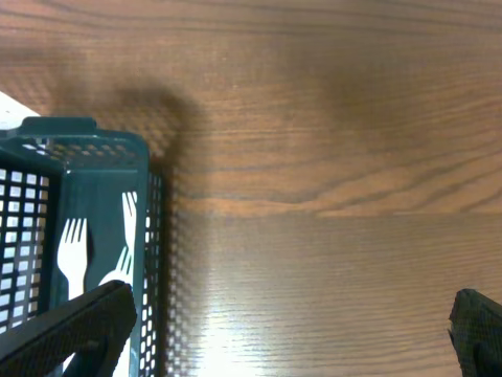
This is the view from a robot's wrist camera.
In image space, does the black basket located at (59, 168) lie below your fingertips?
nope

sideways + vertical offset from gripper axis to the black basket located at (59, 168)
21.9 cm to the left; 4.4 cm down

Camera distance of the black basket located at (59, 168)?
roughly 31.7 cm

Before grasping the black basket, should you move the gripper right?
nope

